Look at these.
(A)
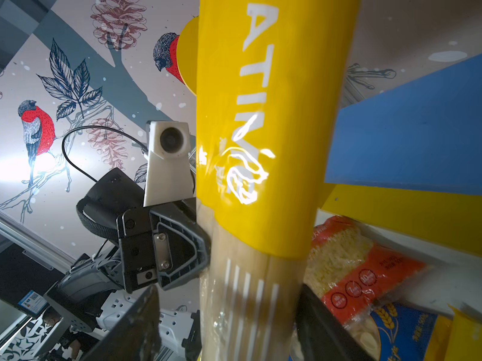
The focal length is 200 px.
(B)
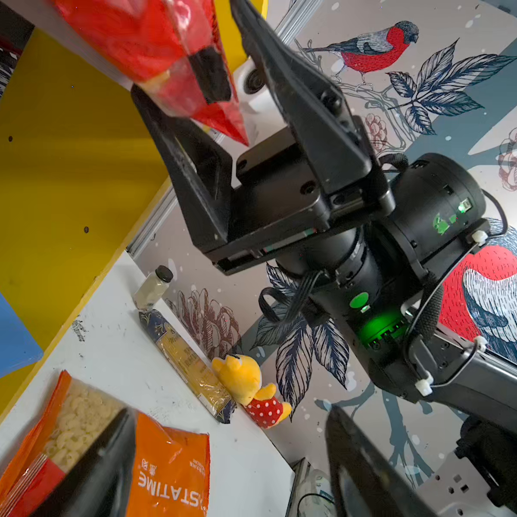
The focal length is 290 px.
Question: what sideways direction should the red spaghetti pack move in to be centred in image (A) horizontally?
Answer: left

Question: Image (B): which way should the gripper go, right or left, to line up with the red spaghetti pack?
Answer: left

